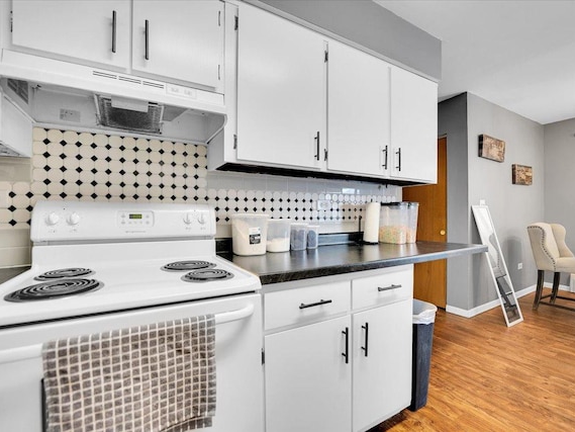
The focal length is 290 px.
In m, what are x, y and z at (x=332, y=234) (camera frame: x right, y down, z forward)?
(0.32, 0.13, 2.08)

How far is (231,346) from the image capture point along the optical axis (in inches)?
36.8

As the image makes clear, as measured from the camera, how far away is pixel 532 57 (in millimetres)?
2705

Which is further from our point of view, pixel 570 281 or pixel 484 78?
pixel 570 281

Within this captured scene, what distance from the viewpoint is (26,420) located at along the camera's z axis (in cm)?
66

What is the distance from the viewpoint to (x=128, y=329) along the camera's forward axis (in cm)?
74

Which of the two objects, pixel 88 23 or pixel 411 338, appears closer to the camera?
pixel 88 23

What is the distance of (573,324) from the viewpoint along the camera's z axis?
3222 millimetres

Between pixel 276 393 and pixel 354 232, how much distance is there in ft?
4.40

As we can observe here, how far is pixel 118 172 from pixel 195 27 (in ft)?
2.54

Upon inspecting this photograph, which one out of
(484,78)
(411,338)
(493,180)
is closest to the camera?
(411,338)

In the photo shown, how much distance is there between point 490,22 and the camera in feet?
7.17

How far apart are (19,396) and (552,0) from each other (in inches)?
129

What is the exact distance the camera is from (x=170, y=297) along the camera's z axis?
32.6 inches

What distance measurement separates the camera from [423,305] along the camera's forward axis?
1824mm

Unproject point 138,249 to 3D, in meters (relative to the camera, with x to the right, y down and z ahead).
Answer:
(-0.69, 0.15, 1.29)

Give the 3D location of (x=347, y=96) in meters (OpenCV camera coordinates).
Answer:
(0.36, -0.72, 1.75)

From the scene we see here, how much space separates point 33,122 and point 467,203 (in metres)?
3.84

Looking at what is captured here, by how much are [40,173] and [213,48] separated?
0.97m

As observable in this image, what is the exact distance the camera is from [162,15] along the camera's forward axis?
117 cm

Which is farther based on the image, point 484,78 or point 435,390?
point 484,78

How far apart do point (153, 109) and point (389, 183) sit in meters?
1.79

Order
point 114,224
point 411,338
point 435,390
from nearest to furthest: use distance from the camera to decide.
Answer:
point 114,224, point 411,338, point 435,390
